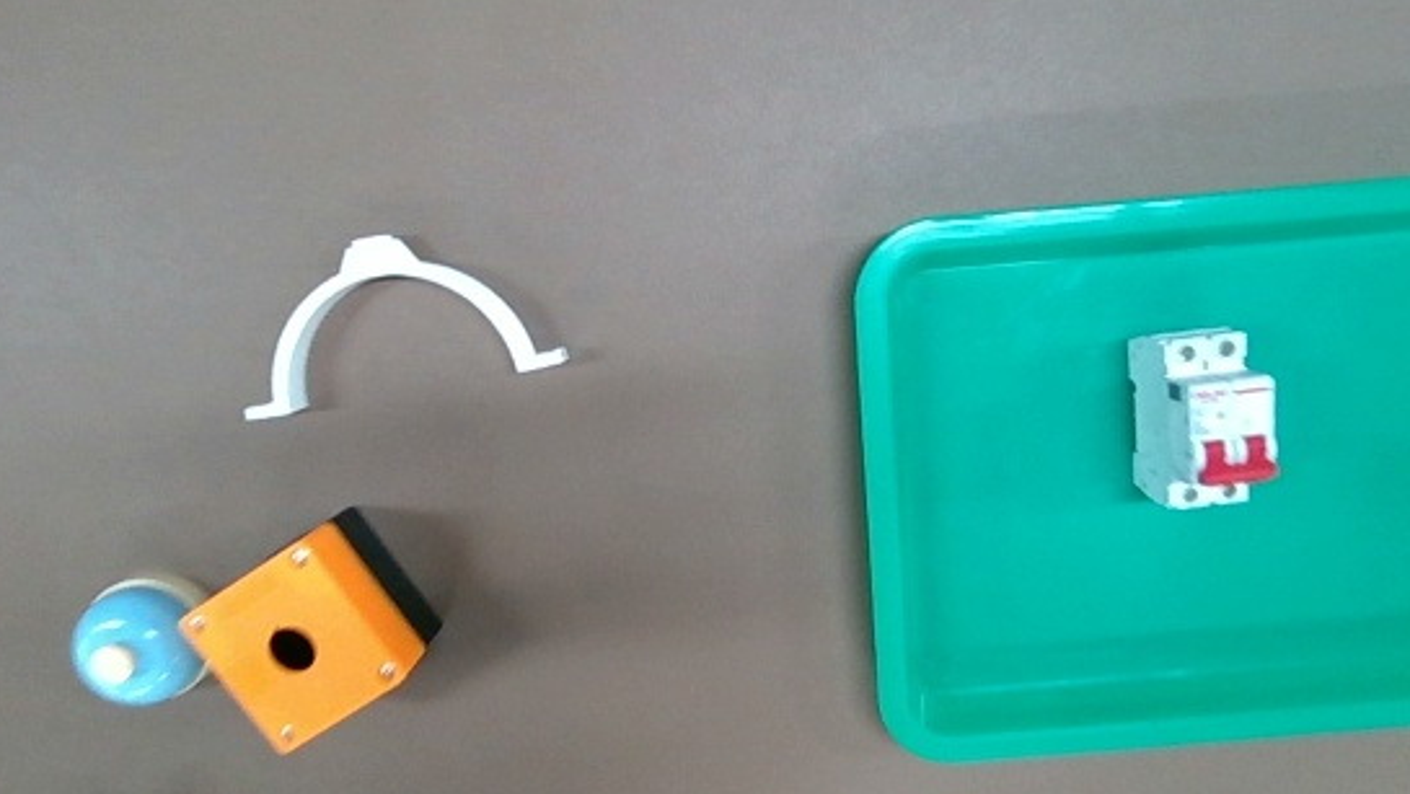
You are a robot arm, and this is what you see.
The real-world width of the boxy white circuit breaker is close to 6.0 centimetres.
Looking at the green tray and the boxy white circuit breaker, the camera sits closer to the boxy white circuit breaker.
Between the boxy white circuit breaker located at [1206, 446] and the green tray located at [1062, 614], the distance is 12.4 centimetres.
